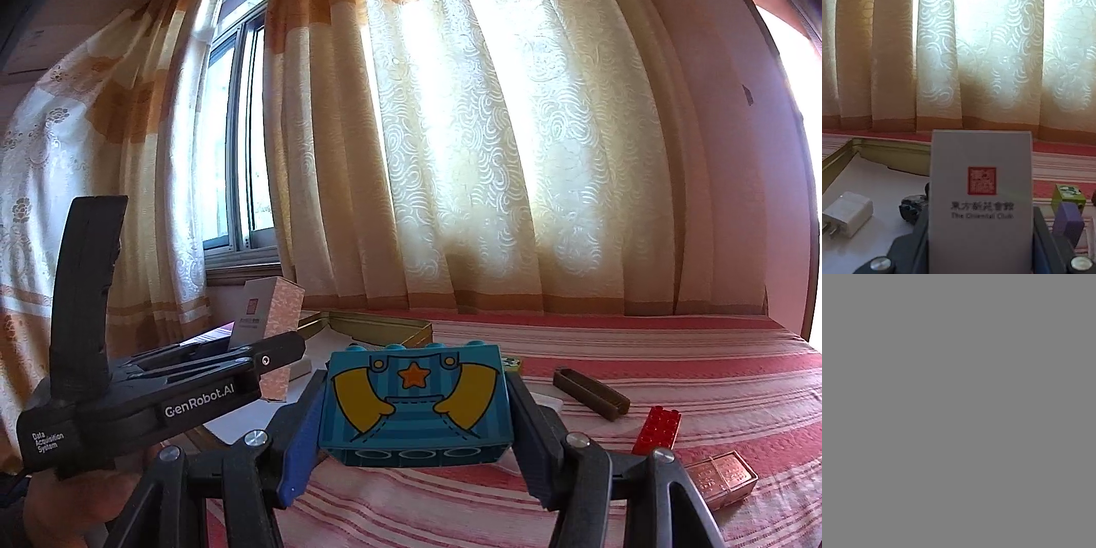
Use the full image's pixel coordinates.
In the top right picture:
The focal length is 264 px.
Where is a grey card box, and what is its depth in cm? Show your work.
Position in the image: (980, 223)
Endpoints: (928, 224), (1033, 226)
Apparent size = sqrt((1033 - 928)^2 + (226 - 224)^2) = 105 px
Actual size: about 4.0 cm
Distance = focal length * actual size / apparent size = 264 * 4.0 / 105 = 10.1 cm
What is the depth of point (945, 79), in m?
0.476
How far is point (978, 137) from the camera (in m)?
0.103
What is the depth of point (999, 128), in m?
0.541
